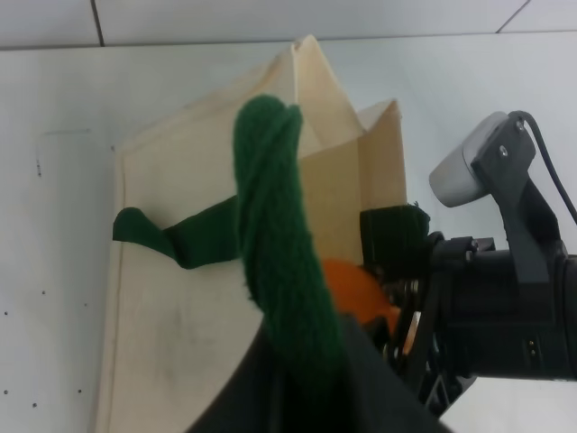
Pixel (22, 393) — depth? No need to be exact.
The z-distance from the camera to pixel (22, 393) is 18 inches.
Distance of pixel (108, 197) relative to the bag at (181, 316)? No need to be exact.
The distance separating the bag at (181, 316) and pixel (108, 197) is roughly 5 inches.
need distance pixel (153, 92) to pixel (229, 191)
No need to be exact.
The vector from pixel (153, 92) to pixel (229, 191) has a length of 5 inches.
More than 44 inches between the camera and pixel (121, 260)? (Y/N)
N.
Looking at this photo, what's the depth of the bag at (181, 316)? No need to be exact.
The distance between the camera and the bag at (181, 316) comes out to 19 inches.
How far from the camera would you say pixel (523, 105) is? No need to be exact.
From where the picture was taken, pixel (523, 105) is about 23 inches away.
